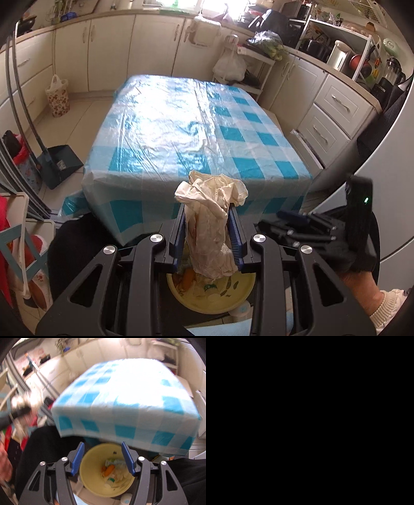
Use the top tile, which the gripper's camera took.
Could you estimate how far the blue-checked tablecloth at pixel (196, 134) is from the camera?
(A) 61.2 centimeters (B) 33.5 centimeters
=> B
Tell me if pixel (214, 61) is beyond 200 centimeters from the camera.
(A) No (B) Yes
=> A
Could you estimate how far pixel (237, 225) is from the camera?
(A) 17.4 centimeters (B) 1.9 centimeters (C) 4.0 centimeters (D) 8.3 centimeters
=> D
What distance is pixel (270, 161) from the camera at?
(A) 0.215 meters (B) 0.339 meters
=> B
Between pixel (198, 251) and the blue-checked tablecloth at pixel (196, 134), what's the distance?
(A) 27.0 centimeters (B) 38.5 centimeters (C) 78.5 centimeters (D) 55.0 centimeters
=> A
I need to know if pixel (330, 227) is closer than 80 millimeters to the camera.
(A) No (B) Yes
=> A
